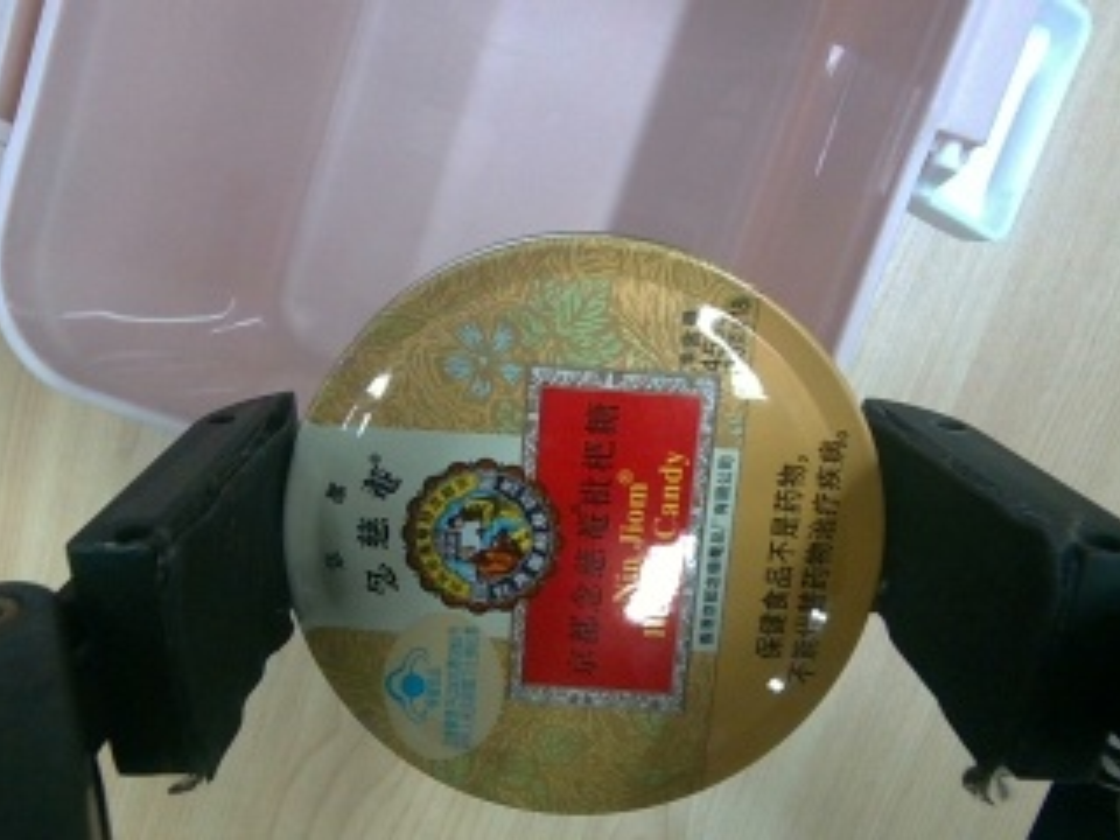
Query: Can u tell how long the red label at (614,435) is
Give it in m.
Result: 0.035 m end to end.
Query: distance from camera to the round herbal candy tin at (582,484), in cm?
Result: I'd estimate 8.5 cm.
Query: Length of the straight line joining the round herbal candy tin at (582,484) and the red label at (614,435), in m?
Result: roughly 0.007 m
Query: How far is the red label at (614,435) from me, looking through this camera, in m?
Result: Its depth is about 0.084 m.
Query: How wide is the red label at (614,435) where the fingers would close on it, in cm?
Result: Somewhere near 1.5 cm.
